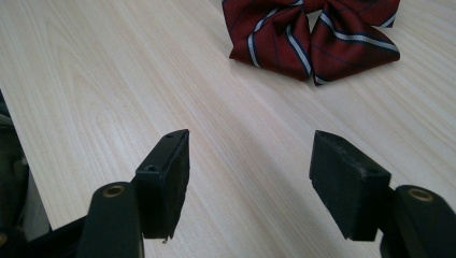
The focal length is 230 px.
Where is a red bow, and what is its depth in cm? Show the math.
Pixel: (344, 47)
Opposite edges: (232, 42), (392, 42)
Size in the image = 392 - 232 = 160 px
Physical size ~ 11.8 cm
Distance from the camera = focal length * physical size / size in the image = 230 * 11.8 / 160 = 17.0 cm
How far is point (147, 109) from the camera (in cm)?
20.0
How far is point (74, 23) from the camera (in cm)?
24.2
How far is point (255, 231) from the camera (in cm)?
16.0
